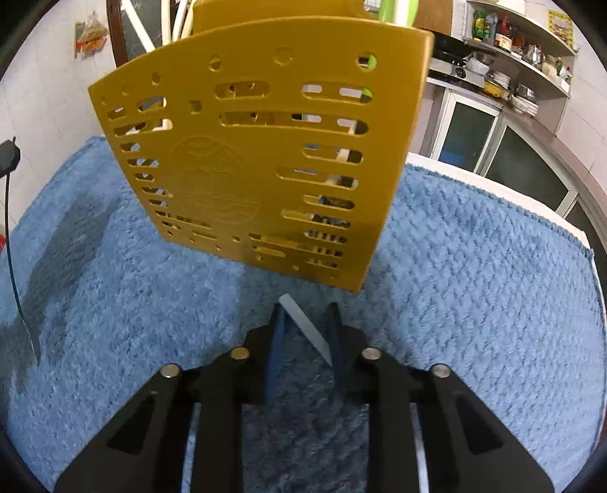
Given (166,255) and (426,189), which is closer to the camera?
(166,255)

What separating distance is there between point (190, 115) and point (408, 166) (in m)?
0.197

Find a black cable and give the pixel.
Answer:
(11, 267)

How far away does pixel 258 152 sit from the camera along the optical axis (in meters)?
0.077

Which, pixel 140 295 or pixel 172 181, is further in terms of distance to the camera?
pixel 140 295

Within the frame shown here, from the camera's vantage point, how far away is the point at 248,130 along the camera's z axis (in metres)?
0.071

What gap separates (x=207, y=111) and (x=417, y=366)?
15.4cm

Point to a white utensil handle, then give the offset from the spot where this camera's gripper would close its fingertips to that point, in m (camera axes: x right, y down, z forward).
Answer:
[304, 322], offset (-0.001, 0.004, -0.006)

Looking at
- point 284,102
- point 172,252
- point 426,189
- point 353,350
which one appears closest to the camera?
point 284,102

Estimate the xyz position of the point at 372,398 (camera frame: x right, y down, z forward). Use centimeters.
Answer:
(2.2, 4.9, 6.3)

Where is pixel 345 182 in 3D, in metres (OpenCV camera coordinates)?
(0.015, -0.025, 0.083)

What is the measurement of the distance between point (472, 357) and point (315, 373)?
0.098m

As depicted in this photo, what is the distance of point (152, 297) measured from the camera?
132 mm

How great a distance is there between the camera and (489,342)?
108mm

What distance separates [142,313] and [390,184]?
160 mm

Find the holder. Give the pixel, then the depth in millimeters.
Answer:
(258, 171), 85 millimeters

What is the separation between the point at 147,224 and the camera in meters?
0.171

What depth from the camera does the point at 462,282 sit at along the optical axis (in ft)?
0.443

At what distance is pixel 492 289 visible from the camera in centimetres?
13.0

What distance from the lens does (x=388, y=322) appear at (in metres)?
0.123
